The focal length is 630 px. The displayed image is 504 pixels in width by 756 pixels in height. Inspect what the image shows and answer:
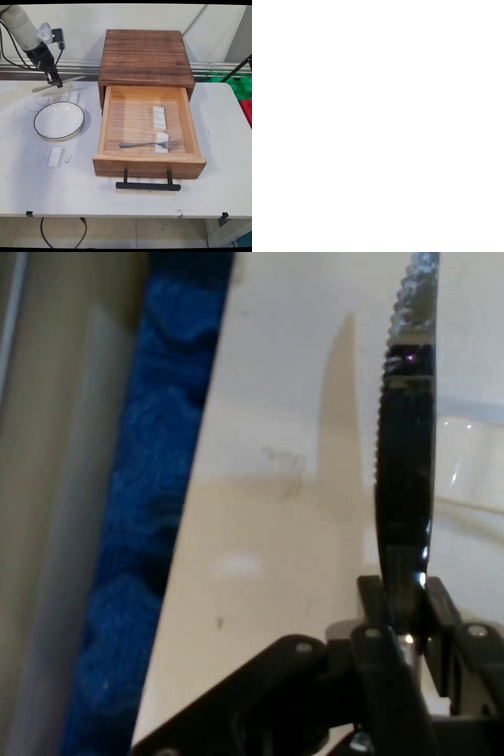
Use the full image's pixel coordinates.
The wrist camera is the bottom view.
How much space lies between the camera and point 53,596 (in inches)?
25.31

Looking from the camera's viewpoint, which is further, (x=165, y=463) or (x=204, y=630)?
(x=165, y=463)

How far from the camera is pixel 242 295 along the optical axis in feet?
0.851

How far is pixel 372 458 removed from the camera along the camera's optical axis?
253mm

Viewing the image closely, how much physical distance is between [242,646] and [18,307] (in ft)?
0.686

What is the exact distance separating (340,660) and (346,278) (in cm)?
16.9

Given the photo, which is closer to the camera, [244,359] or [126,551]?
[244,359]

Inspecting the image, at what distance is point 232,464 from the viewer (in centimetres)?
26.6

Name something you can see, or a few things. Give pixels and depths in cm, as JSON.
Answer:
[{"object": "blade", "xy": [408, 461], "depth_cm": 15.7}]

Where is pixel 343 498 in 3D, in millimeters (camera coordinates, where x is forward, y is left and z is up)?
(257, -37, 2)

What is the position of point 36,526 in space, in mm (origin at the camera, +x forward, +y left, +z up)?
(598, 197, -21)

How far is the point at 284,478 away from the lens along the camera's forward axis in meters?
0.261

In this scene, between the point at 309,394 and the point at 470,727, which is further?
the point at 309,394

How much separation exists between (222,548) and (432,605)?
126mm

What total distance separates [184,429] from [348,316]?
0.823ft

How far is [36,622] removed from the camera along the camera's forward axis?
0.630 metres

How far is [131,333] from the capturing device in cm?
64.0

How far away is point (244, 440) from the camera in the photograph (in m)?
0.264
